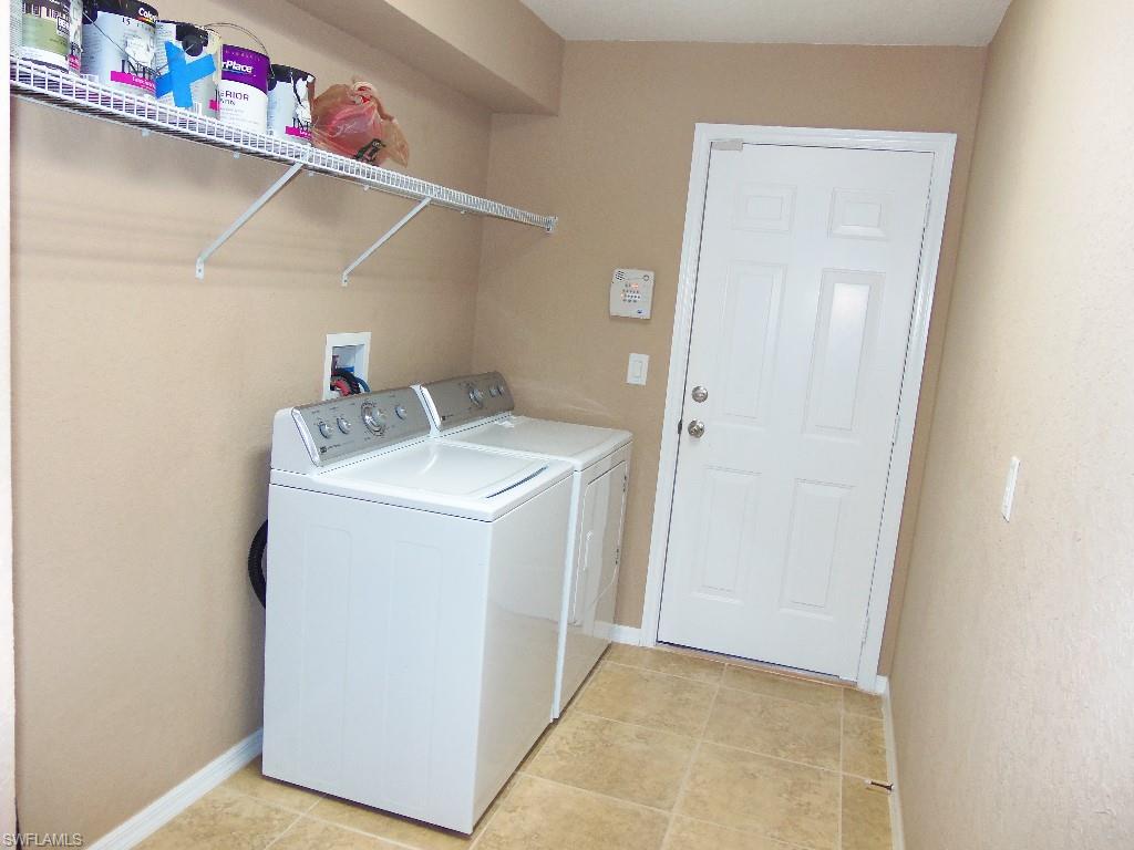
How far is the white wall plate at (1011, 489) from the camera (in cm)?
159.2
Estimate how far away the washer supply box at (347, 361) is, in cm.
286.3
